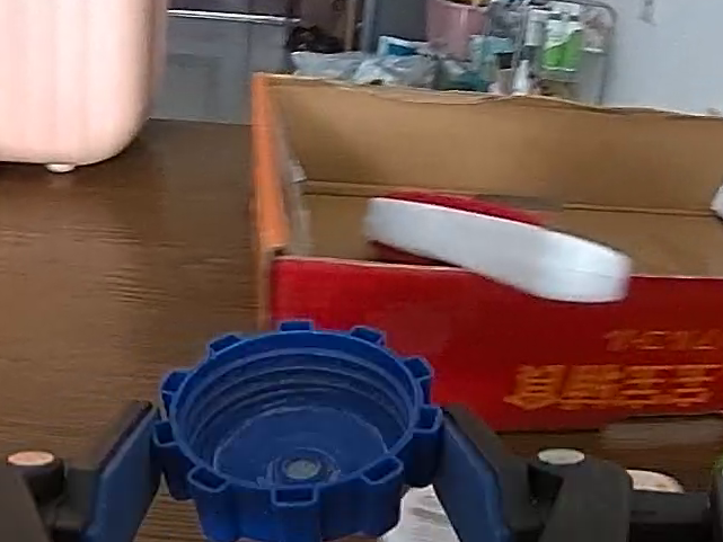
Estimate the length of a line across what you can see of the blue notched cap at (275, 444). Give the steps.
True size ≈ 4.7 cm
Edges: (165, 479), (431, 395)
Apparent size = √((431 - 165)² + (479 - 395)²) = 279 px
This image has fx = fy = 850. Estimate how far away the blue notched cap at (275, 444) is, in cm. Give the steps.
Depth = focal length · true size / apparent size = 850 · 4.7 / 279 = 14.3 cm
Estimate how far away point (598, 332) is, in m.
0.279
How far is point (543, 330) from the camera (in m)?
0.276
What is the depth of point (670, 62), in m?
1.680
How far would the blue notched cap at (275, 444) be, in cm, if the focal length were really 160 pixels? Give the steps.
Depth = focal length · true size / apparent size = 160 · 4.7 / 279 = 2.7 cm
